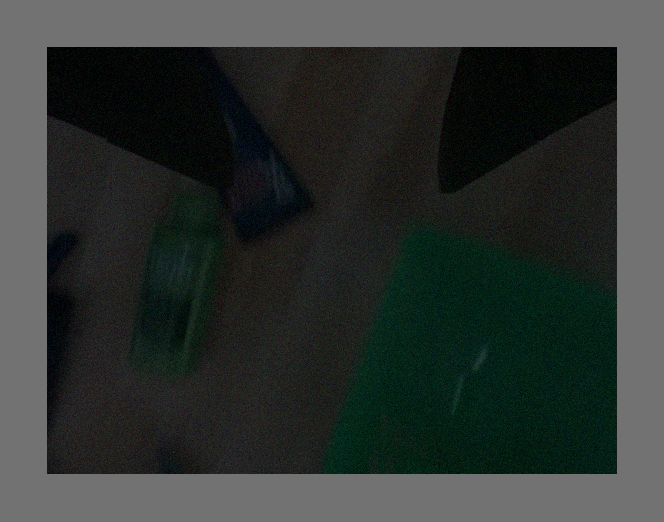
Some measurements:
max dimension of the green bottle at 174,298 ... 9.9 centimetres
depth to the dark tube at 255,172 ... 20.8 centimetres
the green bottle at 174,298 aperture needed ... 3.6 centimetres
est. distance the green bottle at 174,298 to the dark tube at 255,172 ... 7.6 centimetres
